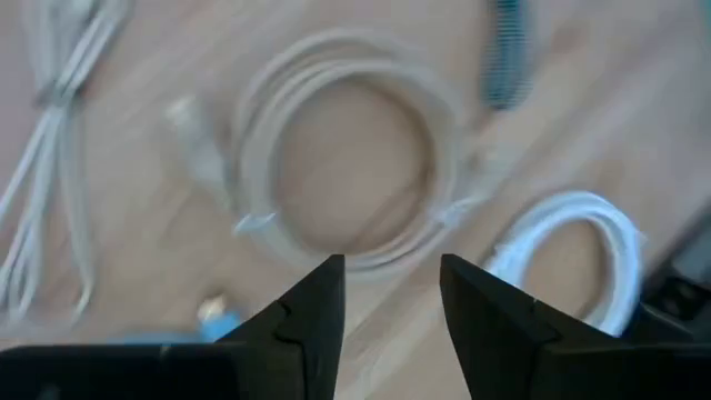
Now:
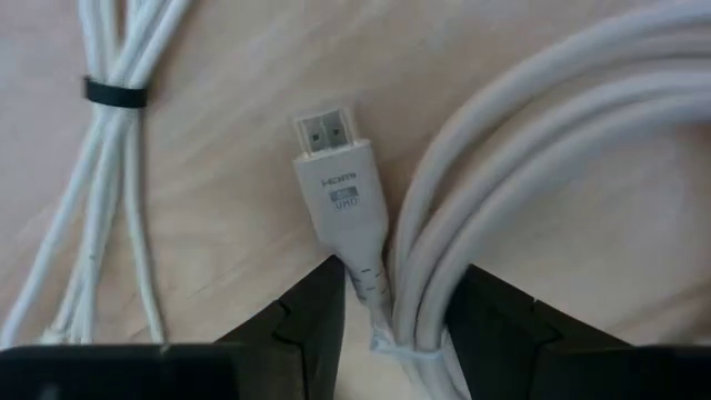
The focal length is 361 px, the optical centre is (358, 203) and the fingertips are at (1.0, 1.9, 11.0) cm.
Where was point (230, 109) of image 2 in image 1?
[138, 100]
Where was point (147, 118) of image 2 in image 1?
[83, 111]
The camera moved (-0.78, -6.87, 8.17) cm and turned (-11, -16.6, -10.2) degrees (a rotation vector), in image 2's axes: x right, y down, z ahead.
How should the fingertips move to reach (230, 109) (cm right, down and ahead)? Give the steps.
Match in image 1: (138, 100)
Lens distortion: small
Without the rotation = (138, 100) rotated by (11, 16.6, 10.2) degrees = (277, 9)
Parallax in y = 9 - 109 = -100 px
Pixels from centre = 9 - 203 = -194 px
Depth = (focal length × move down - pixels from centre × move ahead) / parallax = (361 × (-6.87) - (-194) × 8.17) / (-100) = (-2480.07 - (-1584.98)) / (-100) = -895.09 / (-100) = 9.0 cm
Right of the camera = (x - centre x) × depth / focal length = (230 - 358) × 9.0 / 361 = -3.2 cm
Down from the camera = (y - centre y) × depth / focal length = (109 - 203) × 9.0 / 361 = -2.3 cm
Offset = (right, down, depth) - fingertips = (-3.2, -2.3, 9.0) - (1.0, 1.9, 11.0) = (-4.2, -4.2, -2.0) cm
Would closing now pinch that exact spot? no
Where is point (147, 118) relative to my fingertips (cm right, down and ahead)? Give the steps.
Match in image 1: (83, 111)
Lens distortion: small
Without the rotation = (83, 111) rotated by (11, 16.6, 10.2) degrees = (231, 17)
Parallax in y = 17 - 118 = -101 px
Pixels from centre = 17 - 203 = -186 px
Depth = (focal length × move down - pixels from centre × move ahead) / parallax = (361 × (-6.87) - (-186) × 8.17) / (-101) = (-2480.07 - (-1519.62)) / (-101) = -960.45 / (-101) = 9.5 cm
Right of the camera = (x - centre x) × depth / focal length = (147 - 358) × 9.5 / 361 = -5.6 cm
Down from the camera = (y - centre y) × depth / focal length = (118 - 203) × 9.5 / 361 = -2.2 cm
Offset = (right, down, depth) - fingertips = (-5.6, -2.2, 9.5) - (1.0, 1.9, 11.0) = (-6.6, -4.1, -1.5) cm
Would closing now pinch that exact spot? no
